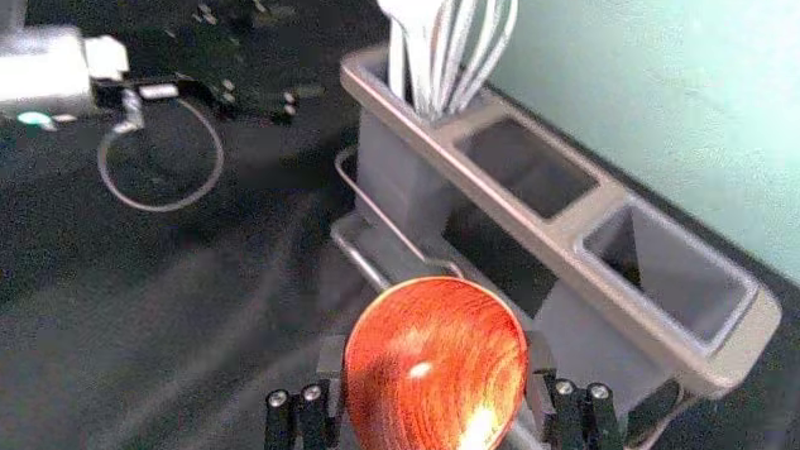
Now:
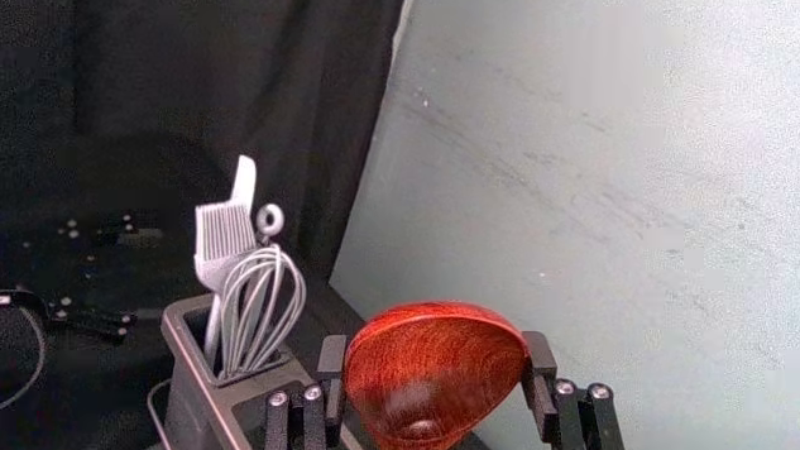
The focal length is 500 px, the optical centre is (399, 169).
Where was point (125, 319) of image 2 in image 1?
[289, 98]
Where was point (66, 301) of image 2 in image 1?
[229, 85]
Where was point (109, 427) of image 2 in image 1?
[297, 204]
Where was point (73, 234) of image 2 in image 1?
[211, 20]
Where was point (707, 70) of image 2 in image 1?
out of view
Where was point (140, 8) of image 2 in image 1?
out of view
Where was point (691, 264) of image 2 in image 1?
out of view
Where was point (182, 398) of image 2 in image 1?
[378, 155]
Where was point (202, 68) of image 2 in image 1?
out of view
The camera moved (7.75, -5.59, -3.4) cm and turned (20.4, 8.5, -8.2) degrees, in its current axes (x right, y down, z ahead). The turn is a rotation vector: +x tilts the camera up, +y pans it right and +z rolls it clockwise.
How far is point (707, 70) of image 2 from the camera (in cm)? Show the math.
In image 1: out of view, so can't triangulate
Estimated depth ≈ 59.1 cm
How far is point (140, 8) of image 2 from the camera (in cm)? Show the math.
In image 1: out of view, so can't triangulate
Estimated depth ≈ 69.9 cm
